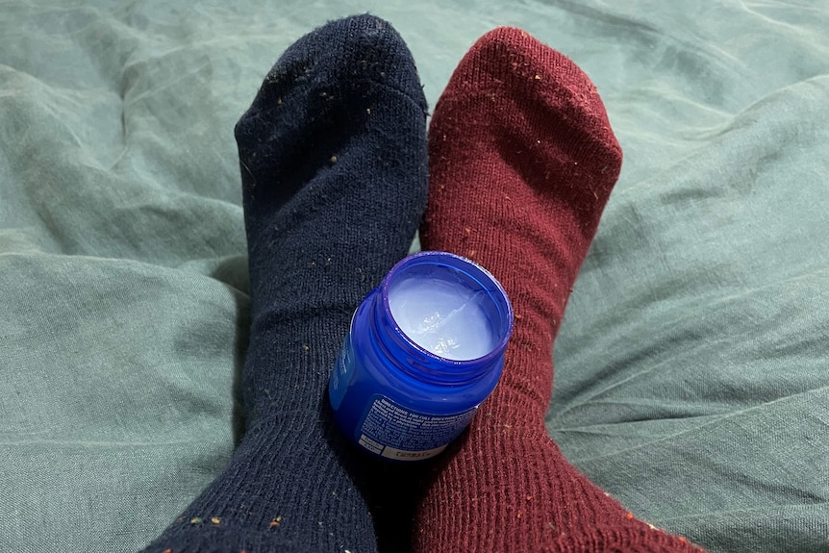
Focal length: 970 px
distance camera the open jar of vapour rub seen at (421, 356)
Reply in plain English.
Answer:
The distance between the lens and the open jar of vapour rub seen at (421, 356) is 0.30 m.
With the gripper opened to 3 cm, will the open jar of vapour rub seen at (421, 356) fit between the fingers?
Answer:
no
